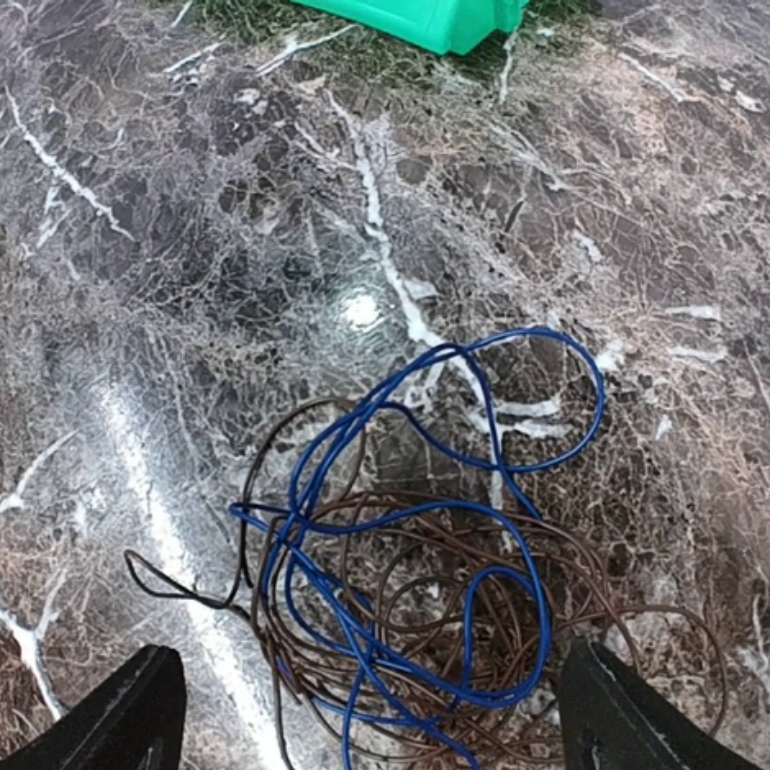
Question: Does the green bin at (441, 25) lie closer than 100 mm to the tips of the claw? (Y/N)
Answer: N

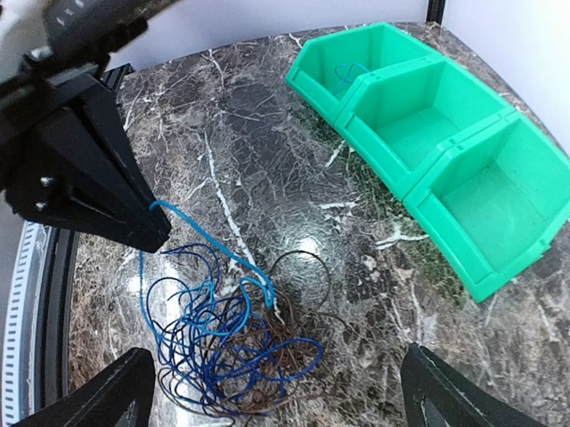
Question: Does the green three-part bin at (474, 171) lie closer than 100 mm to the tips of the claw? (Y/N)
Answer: N

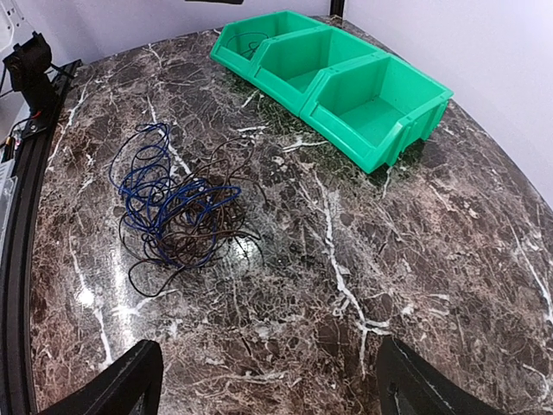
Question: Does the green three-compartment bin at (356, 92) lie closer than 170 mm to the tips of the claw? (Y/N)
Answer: N

